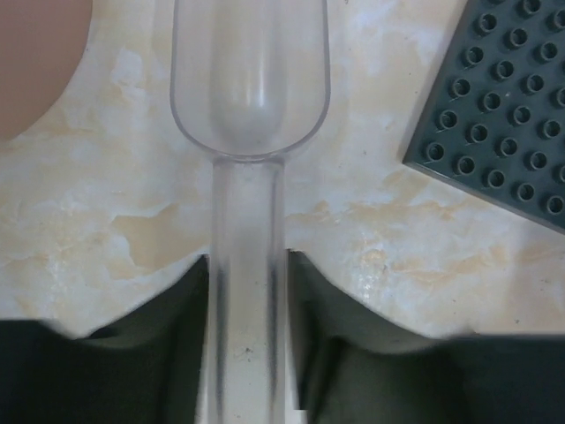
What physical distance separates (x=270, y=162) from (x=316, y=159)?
0.02 meters

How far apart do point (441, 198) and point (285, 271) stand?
8.6cm

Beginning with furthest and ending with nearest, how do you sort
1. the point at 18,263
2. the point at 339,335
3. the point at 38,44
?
the point at 18,263
the point at 38,44
the point at 339,335

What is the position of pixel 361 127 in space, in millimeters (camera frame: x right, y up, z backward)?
(38, 41, -187)

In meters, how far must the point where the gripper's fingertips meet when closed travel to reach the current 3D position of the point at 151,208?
0.06

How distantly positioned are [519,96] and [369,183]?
0.08 meters

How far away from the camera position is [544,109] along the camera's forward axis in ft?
0.63

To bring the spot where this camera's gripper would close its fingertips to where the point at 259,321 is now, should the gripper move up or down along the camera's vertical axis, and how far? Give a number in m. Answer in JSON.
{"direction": "down", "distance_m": 0.032}

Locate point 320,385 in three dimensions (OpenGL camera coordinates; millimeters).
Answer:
(8, -38, -83)

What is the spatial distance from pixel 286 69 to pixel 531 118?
11.8 centimetres

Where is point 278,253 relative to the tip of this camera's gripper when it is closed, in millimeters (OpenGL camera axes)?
(10, 0, -33)

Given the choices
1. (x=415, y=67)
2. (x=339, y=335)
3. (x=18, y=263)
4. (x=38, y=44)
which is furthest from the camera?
(x=415, y=67)

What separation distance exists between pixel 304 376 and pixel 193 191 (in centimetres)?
10.1

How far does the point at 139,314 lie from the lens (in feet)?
0.28

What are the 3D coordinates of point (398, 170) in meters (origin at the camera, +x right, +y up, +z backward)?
(0.056, 0.020, -0.190)

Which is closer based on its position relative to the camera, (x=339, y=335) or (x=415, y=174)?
(x=339, y=335)

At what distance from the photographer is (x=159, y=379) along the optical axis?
0.202ft

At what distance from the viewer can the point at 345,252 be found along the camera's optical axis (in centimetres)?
18.8

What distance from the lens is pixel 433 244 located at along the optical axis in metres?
0.19

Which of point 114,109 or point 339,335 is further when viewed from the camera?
point 114,109

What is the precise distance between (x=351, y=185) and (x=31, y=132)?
5.95 inches

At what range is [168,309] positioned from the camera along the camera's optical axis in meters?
0.09

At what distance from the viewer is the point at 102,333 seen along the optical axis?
0.07m

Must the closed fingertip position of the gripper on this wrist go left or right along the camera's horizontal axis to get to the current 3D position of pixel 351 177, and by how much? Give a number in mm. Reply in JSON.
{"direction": "right", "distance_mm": 45}

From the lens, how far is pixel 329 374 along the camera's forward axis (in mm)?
76

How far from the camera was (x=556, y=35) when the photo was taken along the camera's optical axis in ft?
0.63
